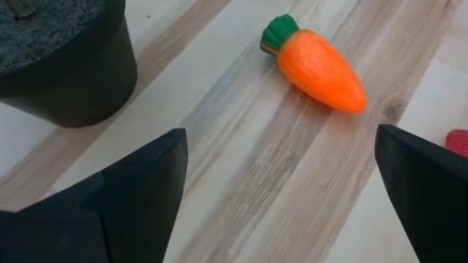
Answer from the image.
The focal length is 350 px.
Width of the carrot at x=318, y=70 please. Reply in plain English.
It measures about 3.8 centimetres.

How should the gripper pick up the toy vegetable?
Grip gently across its narrow sides

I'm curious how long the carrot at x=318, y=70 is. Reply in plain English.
9.2 centimetres, roughly.

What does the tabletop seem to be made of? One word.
Wood

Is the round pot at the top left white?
No, it's black.

